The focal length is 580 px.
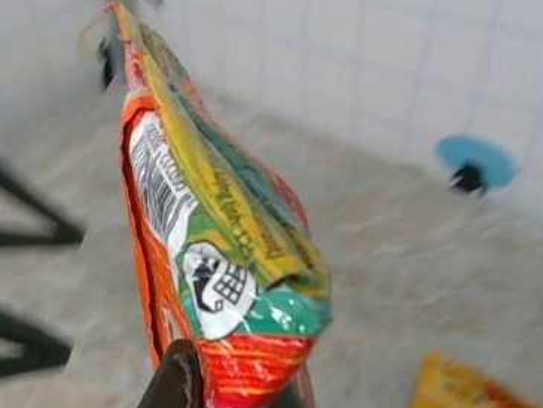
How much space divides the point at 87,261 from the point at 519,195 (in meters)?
0.482

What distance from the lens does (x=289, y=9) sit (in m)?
0.720

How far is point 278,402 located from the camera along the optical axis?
7.3 cm

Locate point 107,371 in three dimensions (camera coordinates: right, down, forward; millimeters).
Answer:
(-147, 150, 523)

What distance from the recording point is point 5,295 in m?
0.587

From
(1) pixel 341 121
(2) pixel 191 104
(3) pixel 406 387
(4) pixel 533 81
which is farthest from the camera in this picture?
(1) pixel 341 121

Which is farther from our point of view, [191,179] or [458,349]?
[458,349]

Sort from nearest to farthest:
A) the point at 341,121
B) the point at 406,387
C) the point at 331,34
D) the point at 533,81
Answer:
the point at 406,387 < the point at 533,81 < the point at 331,34 < the point at 341,121

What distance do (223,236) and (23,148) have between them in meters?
0.780

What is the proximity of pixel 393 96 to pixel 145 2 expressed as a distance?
0.427 meters

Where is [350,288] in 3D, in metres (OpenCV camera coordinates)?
(0.076, 0.081, 0.589)

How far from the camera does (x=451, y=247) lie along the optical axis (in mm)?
626

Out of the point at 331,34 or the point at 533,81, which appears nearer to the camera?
the point at 533,81

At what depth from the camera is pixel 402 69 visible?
67.3 cm

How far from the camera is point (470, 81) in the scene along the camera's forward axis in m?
0.631

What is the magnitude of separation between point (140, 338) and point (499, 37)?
1.485 feet

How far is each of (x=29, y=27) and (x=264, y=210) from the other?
82.8cm

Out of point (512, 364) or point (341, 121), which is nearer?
point (512, 364)

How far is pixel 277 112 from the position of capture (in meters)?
0.825

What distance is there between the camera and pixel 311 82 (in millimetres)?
766

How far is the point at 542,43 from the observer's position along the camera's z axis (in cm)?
56.4

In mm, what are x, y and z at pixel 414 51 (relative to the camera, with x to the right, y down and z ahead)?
(157, -169, 651)

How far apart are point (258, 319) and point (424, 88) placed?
0.640 m
